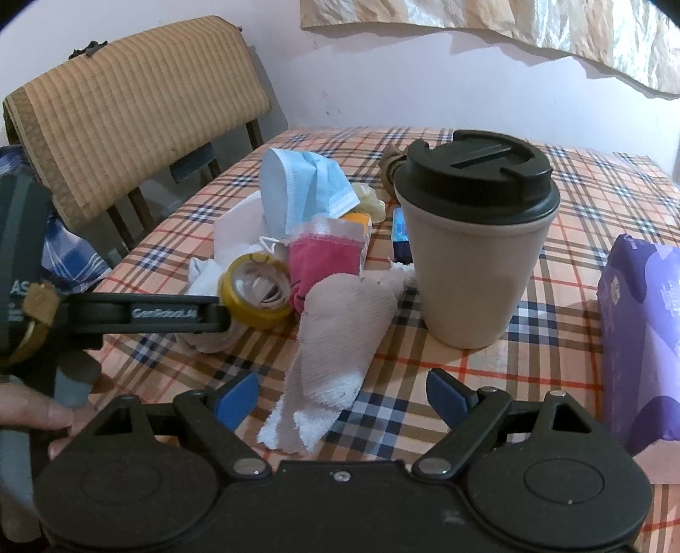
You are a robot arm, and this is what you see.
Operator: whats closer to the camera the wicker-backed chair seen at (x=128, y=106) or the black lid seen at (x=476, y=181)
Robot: The nearer one is the black lid.
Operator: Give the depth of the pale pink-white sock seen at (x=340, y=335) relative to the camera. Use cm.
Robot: Estimated at 17.6 cm.
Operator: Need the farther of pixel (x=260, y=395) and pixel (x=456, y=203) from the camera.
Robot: Pixel (x=260, y=395), by depth.
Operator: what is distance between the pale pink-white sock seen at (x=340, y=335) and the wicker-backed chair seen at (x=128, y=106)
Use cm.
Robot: About 83.7 cm, straight-line.
